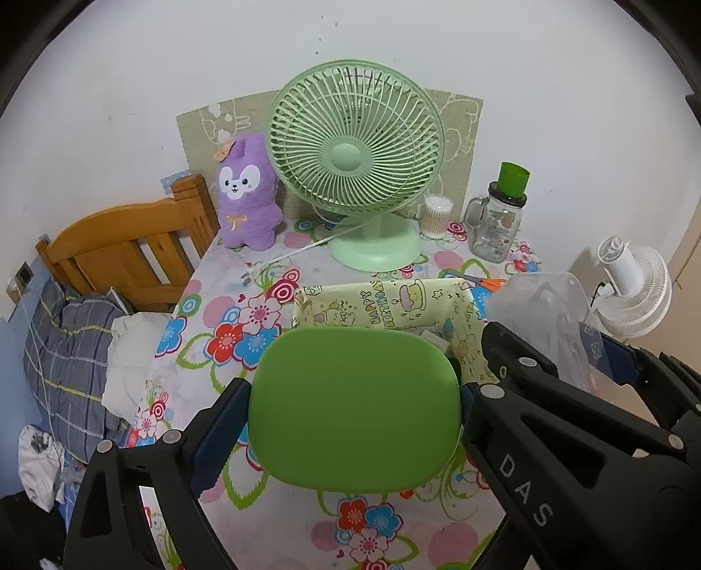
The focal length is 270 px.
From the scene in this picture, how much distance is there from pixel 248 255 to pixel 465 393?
1.581ft

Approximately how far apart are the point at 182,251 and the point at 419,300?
632 millimetres

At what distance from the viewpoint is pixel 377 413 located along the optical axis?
10.1 cm

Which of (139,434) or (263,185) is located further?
(263,185)

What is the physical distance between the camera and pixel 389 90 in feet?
0.67

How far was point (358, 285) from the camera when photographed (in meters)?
0.29

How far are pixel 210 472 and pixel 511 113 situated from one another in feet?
2.06

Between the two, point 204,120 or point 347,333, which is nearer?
point 347,333

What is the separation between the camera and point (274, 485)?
24.0 cm

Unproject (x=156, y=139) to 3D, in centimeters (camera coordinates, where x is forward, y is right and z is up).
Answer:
(37.9, -42.7, 36.1)

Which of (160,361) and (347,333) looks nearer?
(347,333)

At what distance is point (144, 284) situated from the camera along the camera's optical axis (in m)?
0.68

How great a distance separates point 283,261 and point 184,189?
11.19 inches

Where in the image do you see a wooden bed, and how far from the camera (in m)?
(131,245), 0.556 m

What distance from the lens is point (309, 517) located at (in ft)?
0.71

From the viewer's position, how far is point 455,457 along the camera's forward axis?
255mm

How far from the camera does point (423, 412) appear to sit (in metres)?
0.10

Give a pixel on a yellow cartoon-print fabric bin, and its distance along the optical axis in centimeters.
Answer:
[389,302], 31.0 centimeters

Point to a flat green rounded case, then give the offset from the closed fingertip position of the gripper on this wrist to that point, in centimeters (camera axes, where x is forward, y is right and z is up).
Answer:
[355, 407], offset (-2.8, 0.1, -0.6)

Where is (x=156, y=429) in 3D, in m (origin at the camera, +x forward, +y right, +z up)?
(0.267, -0.272, -0.169)
